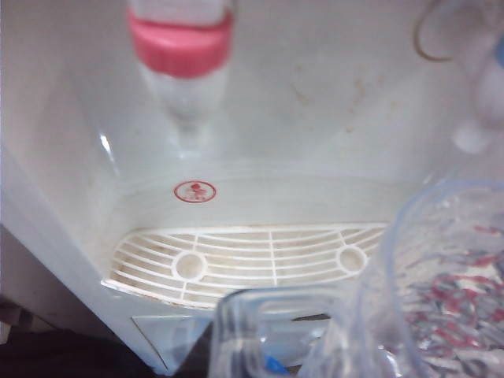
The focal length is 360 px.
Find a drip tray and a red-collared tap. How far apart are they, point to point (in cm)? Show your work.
Drip tray: pixel (253, 264), depth ≈ 25.8 cm
Red-collared tap: pixel (181, 46), depth ≈ 8.4 cm
Difference across the image ≈ 8.8 cm
Depth difference = 25.8 - 8.4 = 17.4 cm
Straight-line distance = sqrt(difference across the image^2 + depth difference^2) = sqrt(8.8^2 + 17.4^2) = 19.5 cm
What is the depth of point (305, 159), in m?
0.20
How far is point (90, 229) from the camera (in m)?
0.20
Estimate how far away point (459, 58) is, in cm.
15.2
